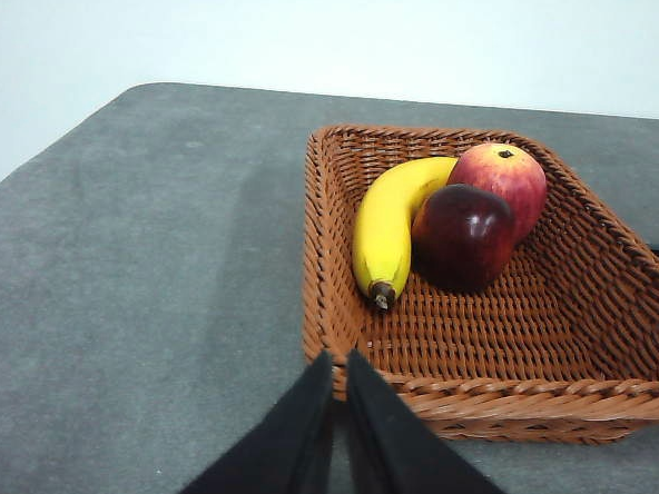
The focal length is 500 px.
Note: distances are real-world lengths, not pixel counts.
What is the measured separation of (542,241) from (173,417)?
26.8 cm

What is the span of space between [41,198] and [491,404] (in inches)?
15.26

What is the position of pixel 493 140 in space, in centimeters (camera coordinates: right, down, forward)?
(14.0, -9.1, 43.0)

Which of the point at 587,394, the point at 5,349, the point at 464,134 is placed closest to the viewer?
the point at 587,394

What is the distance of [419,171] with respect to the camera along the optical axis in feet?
1.256

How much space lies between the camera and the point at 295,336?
11.82 inches

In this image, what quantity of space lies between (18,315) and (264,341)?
146 millimetres

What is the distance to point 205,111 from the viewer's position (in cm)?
62.8

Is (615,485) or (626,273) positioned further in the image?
(626,273)

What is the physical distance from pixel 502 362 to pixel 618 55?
589mm

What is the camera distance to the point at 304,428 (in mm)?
86

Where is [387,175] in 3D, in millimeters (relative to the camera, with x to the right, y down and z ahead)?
(44, -54, 375)

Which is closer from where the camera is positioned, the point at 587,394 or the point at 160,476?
the point at 587,394

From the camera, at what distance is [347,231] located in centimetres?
34.9

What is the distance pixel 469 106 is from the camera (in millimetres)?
715

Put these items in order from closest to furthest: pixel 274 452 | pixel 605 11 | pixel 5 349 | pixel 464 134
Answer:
pixel 274 452 → pixel 5 349 → pixel 464 134 → pixel 605 11

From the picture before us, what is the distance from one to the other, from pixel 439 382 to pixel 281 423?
0.398 feet

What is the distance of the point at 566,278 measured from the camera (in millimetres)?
325

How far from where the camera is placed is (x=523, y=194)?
33.6 cm

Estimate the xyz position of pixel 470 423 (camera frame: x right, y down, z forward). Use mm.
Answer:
(64, 81, 231)

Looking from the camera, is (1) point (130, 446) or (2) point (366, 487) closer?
(2) point (366, 487)

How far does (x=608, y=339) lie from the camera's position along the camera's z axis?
0.279 m

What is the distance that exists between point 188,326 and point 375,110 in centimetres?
46.1
